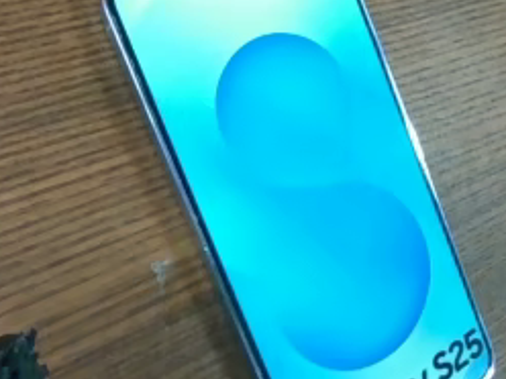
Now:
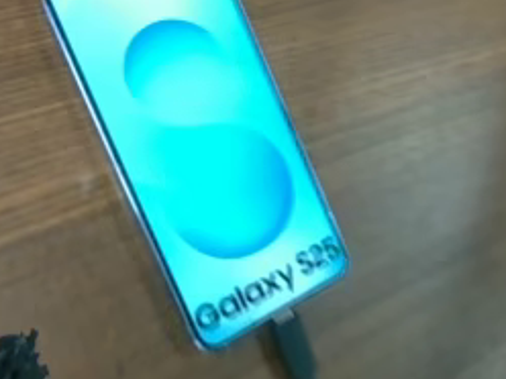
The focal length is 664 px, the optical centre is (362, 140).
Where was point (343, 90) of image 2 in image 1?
[482, 124]
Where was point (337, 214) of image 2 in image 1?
[478, 296]
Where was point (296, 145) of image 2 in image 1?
[434, 206]
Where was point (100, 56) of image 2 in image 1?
[184, 86]
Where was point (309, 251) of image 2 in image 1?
[448, 351]
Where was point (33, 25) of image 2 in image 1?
[88, 40]
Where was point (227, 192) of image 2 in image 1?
[350, 277]
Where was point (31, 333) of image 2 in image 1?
out of view
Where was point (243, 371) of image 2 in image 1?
out of view
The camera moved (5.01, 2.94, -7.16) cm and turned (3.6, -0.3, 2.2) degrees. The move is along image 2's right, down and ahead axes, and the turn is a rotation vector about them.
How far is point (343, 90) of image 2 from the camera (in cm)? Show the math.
Same point in image 1: (482, 124)
Lens distortion: small
Without the rotation = (482, 124) rotated by (-3.6, 0.3, -2.2) degrees = (486, 161)
Parallax in x = 486 − 343 = 143 px
Pixels from centre = 486 − 362 = 124 px
Depth = (focal length × move right − pixels from centre × move ahead) / parallax = (664 × 5.01 − 124 × (-7.16)) / 143 = (3326.64 − (-887.84)) / 143 = 4214.48 / 143 = 29.5 cm
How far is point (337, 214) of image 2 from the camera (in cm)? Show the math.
Same point in image 1: (478, 296)
Lens distortion: small
Without the rotation = (478, 296) rotated by (-3.6, 0.3, -2.2) degrees = (490, 336)
Parallax in x = 490 − 337 = 153 px
Pixels from centre = 490 − 362 = 128 px
Depth = (focal length × move right − pixels from centre × move ahead) / parallax = (664 × 5.01 − 128 × (-7.16)) / 153 = (3326.64 − (-916.48)) / 153 = 4243.12 / 153 = 27.7 cm
